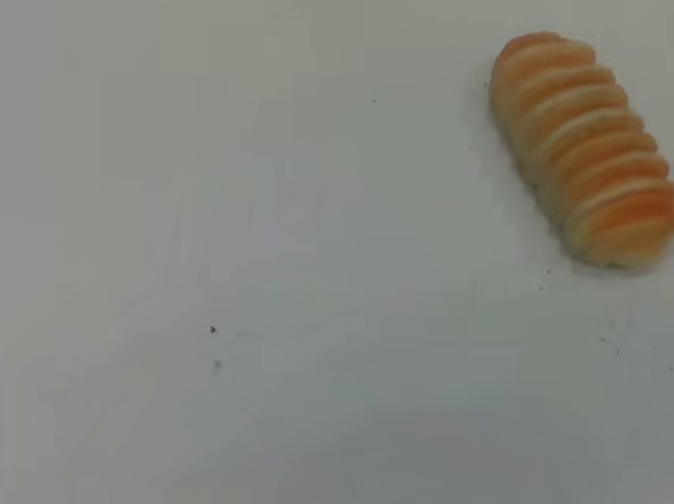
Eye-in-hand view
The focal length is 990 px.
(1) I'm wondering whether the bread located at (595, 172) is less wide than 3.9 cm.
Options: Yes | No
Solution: No
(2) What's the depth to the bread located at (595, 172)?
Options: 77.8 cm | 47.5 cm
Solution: 47.5 cm
